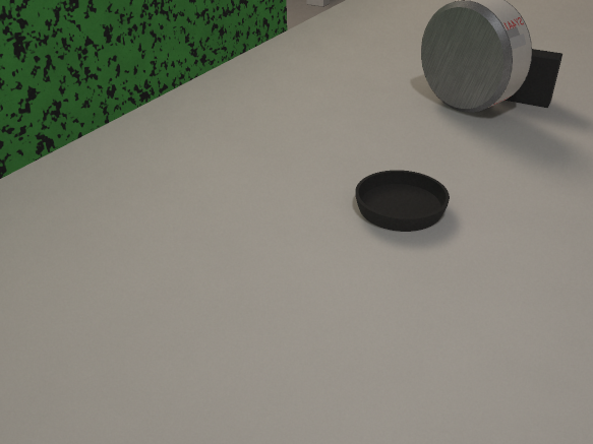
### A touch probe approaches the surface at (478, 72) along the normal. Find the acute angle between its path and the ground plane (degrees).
0°.

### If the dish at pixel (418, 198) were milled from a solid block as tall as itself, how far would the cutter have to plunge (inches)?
0.3 inches.

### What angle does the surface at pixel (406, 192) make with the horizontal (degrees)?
0°.

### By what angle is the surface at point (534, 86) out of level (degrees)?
90°.

